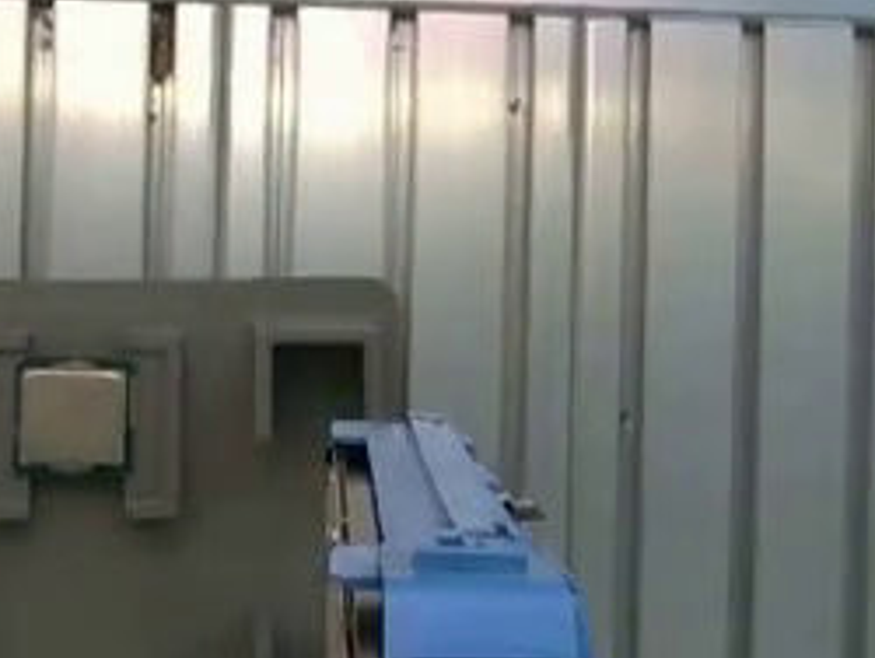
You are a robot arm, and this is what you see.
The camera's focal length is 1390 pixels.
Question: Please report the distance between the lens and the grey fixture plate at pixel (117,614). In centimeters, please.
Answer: 44.5 centimeters

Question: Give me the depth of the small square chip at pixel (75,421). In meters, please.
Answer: 0.433 meters

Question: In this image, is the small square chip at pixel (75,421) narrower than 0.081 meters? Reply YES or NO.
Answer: YES

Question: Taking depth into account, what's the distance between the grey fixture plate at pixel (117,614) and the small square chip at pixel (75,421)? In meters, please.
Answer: 0.066 meters

